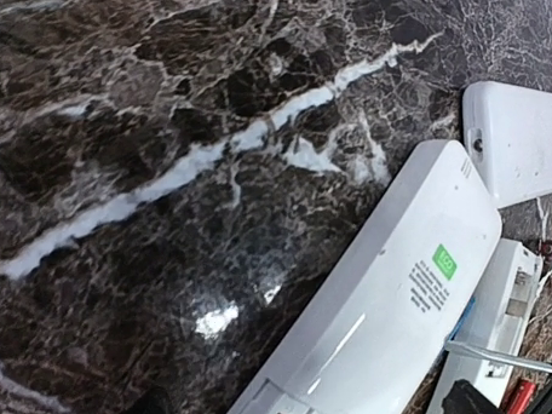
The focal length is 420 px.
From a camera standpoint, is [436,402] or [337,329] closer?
[337,329]

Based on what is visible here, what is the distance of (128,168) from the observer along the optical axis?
0.098 meters

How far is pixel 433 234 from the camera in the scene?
130 millimetres

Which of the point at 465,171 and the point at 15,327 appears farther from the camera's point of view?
the point at 465,171

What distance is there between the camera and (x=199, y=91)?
106 millimetres

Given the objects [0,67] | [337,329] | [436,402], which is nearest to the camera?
[0,67]

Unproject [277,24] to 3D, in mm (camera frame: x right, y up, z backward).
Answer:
(0, 54, -116)

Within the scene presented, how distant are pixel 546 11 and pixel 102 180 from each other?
277 millimetres

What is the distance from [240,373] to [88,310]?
0.049m

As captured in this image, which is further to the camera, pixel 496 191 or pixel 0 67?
pixel 496 191

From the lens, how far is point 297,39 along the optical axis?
0.119m

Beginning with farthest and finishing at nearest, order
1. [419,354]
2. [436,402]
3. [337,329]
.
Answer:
1. [436,402]
2. [419,354]
3. [337,329]

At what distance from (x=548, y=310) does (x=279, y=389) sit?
218 millimetres

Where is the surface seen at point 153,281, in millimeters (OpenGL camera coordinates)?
(-32, -19, -103)

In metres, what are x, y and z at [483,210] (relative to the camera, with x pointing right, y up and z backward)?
(0.079, -0.002, -0.144)

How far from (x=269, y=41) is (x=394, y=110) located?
2.11 inches

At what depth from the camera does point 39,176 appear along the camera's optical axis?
8.7 centimetres

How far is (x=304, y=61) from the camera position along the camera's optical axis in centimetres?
12.1

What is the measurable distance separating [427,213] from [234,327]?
70 millimetres

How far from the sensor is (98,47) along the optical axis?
0.091 meters

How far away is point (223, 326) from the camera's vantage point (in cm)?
11.4

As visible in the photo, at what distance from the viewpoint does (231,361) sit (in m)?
0.116

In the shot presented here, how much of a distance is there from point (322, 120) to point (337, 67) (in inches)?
0.75
